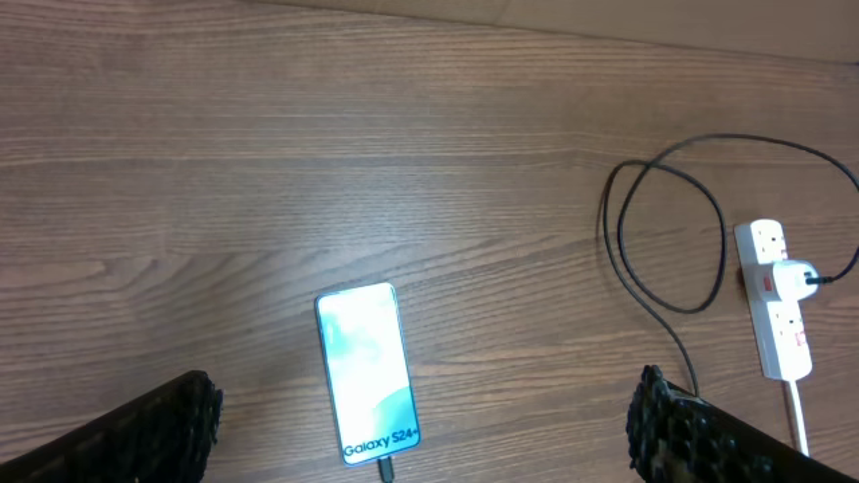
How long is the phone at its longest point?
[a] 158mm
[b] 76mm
a
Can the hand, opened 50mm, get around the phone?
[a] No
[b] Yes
a
